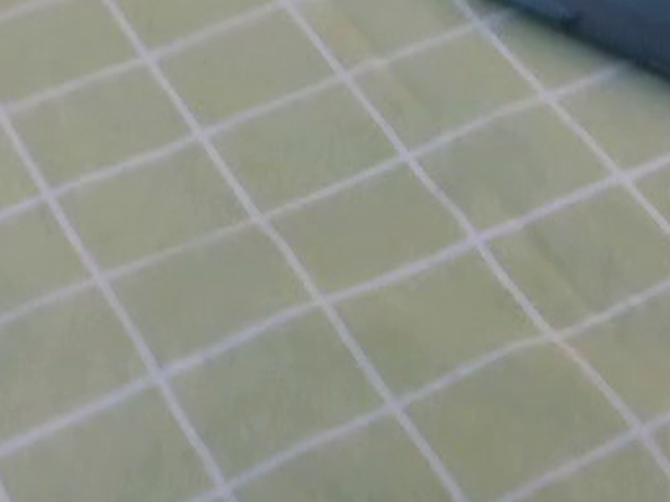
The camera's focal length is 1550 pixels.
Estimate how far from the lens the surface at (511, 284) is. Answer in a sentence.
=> Looking through the camera, the surface at (511, 284) is about 18.3 in away.
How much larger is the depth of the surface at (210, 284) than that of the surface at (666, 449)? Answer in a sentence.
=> How much farther the surface at (210, 284) is than the surface at (666, 449) from the camera: 2.6 in.
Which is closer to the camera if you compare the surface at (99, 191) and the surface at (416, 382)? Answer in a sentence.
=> Looking at the surface at (99, 191) and the surface at (416, 382), what sits nearer the lens is the surface at (416, 382).
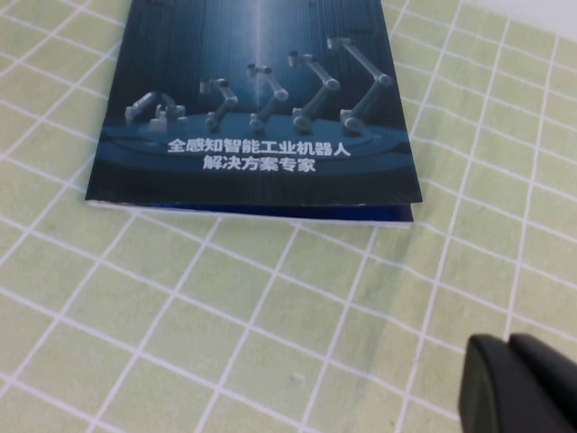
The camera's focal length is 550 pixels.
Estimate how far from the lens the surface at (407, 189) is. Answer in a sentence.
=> Looking through the camera, the surface at (407, 189) is about 15.2 in away.
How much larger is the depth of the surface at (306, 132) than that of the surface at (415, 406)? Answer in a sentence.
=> How much farther the surface at (306, 132) is than the surface at (415, 406) from the camera: 3.8 in.
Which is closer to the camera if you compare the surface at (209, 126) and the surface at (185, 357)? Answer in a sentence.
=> Looking at the surface at (209, 126) and the surface at (185, 357), what sits nearer the lens is the surface at (185, 357).
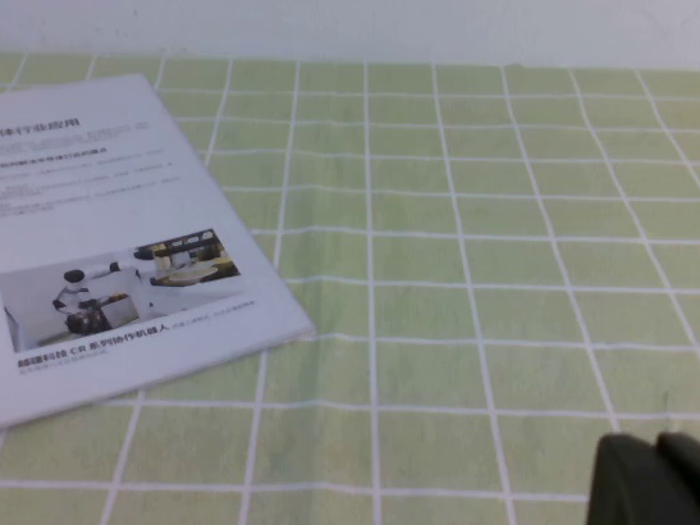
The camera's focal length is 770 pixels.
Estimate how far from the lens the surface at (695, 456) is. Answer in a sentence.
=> Looking through the camera, the surface at (695, 456) is about 4.1 in away.
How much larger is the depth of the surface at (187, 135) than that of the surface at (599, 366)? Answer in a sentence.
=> How much farther the surface at (187, 135) is than the surface at (599, 366) from the camera: 5.6 in.
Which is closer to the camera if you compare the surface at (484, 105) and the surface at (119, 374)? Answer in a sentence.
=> Looking at the surface at (484, 105) and the surface at (119, 374), what sits nearer the lens is the surface at (119, 374).
